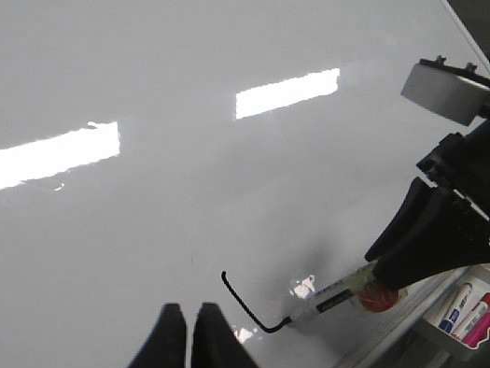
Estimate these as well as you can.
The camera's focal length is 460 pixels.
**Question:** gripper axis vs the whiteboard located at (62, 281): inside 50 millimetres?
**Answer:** No

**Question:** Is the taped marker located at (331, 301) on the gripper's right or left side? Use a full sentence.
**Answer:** From the hand's current position, the taped marker located at (331, 301) is to the right.

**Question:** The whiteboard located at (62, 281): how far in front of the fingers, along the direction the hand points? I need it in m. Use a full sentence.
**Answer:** The approach-axis offset between the TCP and the whiteboard located at (62, 281) is 0.155 metres.

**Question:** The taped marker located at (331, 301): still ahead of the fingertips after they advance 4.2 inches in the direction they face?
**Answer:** Yes

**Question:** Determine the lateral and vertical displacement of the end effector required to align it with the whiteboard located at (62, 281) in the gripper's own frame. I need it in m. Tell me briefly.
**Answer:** Move the gripper 0.078 metres left and 0.072 metres down.

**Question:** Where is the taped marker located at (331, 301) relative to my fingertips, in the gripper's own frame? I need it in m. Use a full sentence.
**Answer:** Move the gripper 0.106 metres right, 0.113 metres down and 0.195 metres forward.

